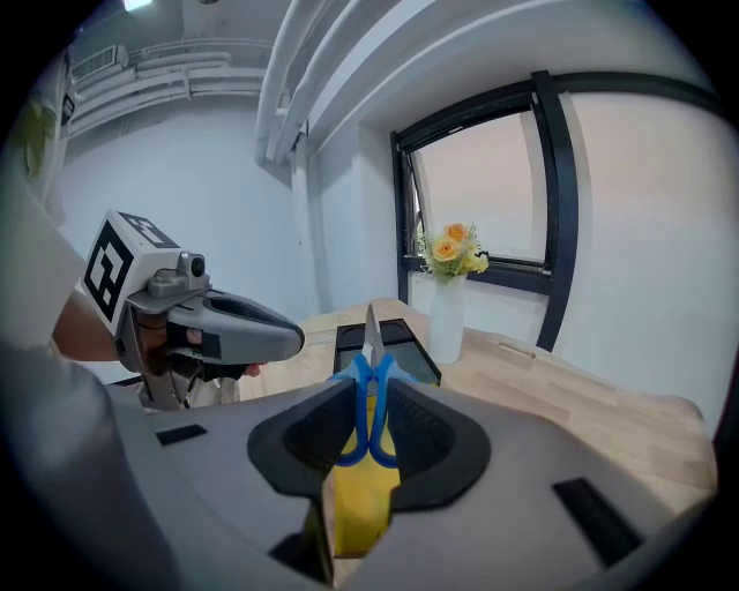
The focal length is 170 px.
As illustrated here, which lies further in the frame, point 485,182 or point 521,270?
point 485,182

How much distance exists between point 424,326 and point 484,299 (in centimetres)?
46.5

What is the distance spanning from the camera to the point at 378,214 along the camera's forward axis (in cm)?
103.3

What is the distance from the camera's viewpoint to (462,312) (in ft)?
1.29

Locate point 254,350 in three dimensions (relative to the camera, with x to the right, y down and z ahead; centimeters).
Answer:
(-8.6, 4.1, 11.1)

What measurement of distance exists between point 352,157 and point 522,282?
1173 millimetres

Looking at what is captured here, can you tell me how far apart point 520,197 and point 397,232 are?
749 mm

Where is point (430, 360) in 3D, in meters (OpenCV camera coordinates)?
(0.122, 0.138, 0.341)

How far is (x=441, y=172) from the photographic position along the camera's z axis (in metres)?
0.93

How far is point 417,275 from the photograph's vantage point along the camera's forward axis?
1.19m

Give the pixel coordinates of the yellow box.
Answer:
[358, 503]

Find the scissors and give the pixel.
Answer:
(371, 397)

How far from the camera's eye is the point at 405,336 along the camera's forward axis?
44.1 centimetres

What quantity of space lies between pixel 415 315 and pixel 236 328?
684mm

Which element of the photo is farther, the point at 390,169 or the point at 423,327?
the point at 390,169

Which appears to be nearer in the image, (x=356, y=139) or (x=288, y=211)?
(x=356, y=139)

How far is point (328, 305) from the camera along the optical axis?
180.7 centimetres

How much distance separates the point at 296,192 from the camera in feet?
4.38

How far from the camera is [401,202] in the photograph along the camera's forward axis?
1.08 m
